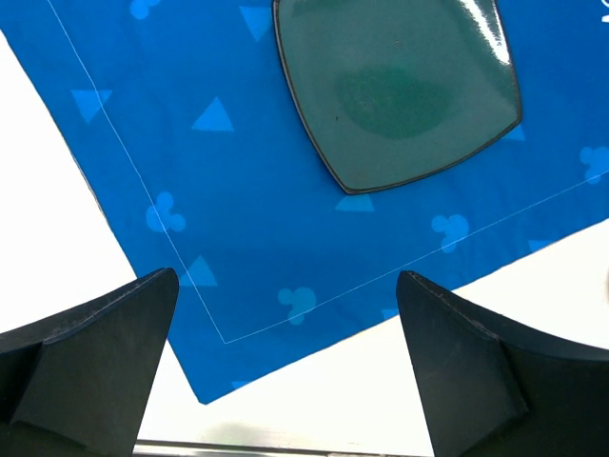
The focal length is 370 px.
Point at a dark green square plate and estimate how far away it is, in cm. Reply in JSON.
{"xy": [395, 90], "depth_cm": 31.1}
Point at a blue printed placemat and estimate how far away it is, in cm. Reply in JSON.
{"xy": [237, 200], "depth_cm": 32.3}
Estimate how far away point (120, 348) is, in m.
0.10
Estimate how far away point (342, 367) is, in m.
0.35
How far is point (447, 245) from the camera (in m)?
0.34
